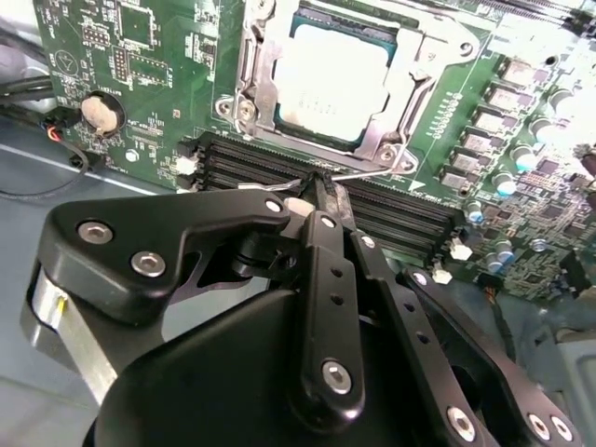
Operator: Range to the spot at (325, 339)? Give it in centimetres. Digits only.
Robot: 7.0
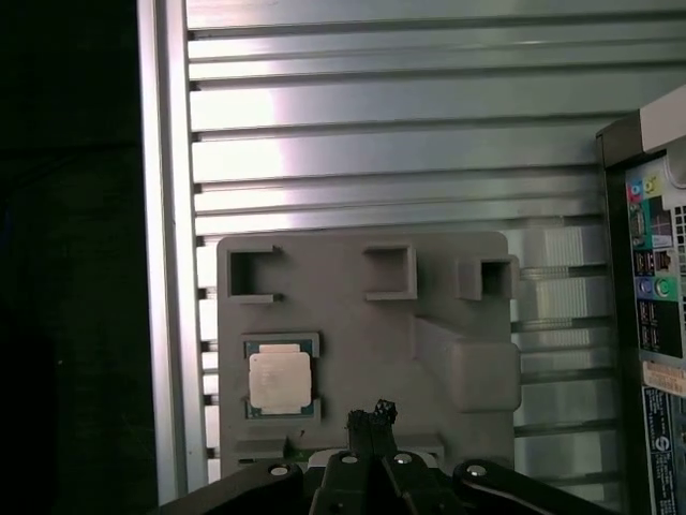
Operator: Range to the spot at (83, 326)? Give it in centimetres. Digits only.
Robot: 112.9
